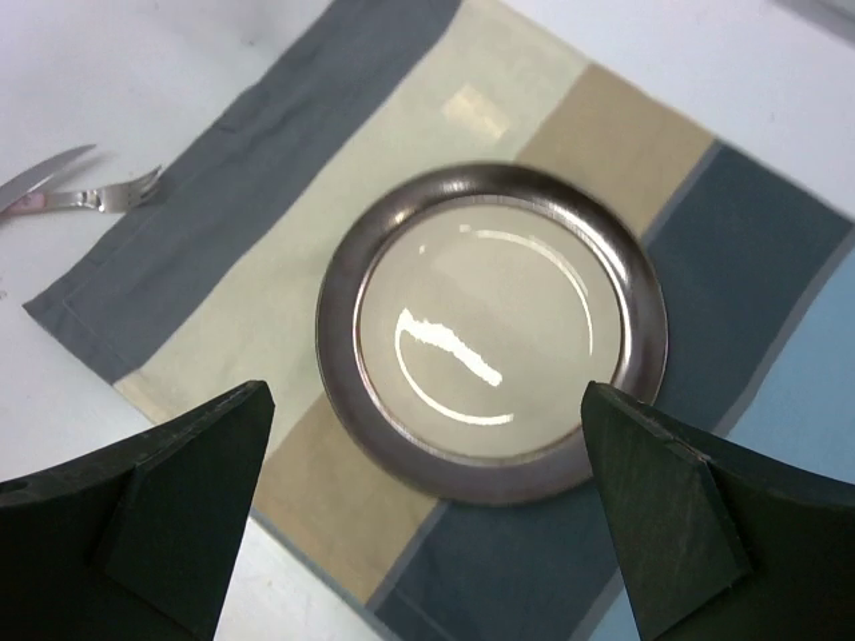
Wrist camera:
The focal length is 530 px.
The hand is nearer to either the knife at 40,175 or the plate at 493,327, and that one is the plate.
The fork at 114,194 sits 40.1 cm from the camera.
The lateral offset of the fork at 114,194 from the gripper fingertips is 23.9 cm to the left.
